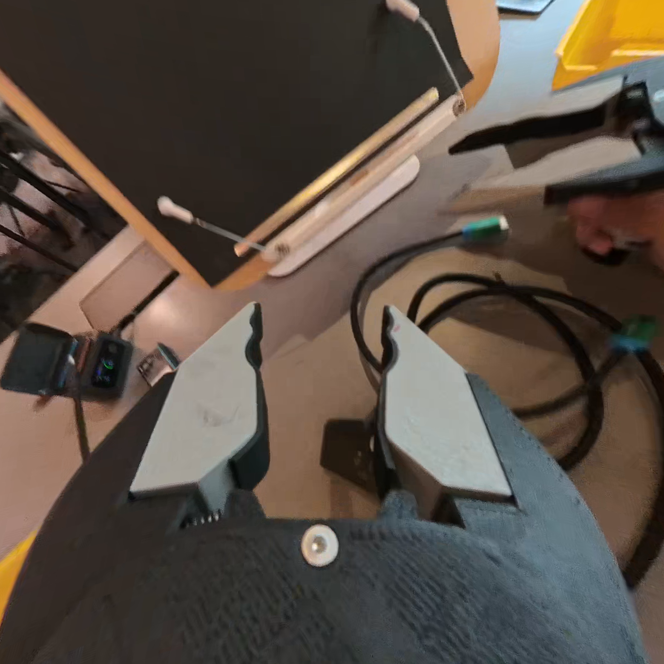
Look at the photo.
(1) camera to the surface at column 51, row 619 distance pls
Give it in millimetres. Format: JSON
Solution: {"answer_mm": 44}
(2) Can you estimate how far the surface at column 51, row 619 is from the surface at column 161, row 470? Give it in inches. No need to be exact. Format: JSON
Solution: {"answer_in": 1}
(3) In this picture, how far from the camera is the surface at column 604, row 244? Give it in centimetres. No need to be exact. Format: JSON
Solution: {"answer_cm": 24}
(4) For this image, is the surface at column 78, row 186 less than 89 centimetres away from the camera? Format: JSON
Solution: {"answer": false}
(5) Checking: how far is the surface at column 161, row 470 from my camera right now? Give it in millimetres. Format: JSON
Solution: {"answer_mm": 64}
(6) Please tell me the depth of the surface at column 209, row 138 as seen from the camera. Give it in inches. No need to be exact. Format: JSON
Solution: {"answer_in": 9}
